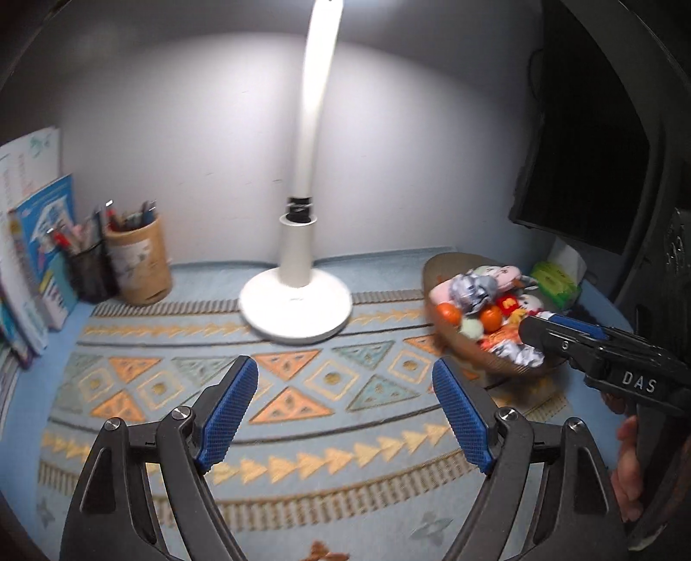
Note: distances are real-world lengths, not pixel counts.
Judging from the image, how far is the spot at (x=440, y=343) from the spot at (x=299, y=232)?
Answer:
That's roughly 25.1cm.
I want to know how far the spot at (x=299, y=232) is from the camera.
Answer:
It's roughly 34.2cm from the lens.
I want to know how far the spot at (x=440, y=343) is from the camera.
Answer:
About 36.0cm.
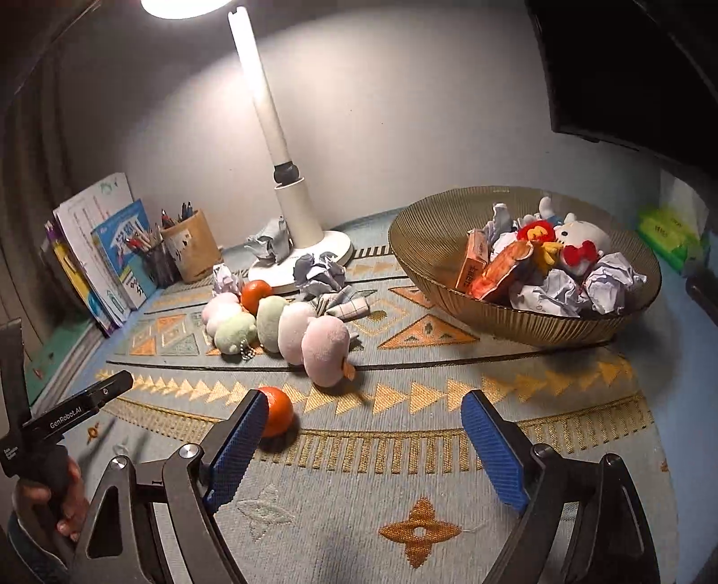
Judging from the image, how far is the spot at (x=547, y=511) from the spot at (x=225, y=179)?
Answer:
That's roughly 57.2cm.
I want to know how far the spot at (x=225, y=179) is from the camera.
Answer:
It's roughly 42.3cm from the lens.
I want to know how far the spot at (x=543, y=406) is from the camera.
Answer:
About 15.8cm.
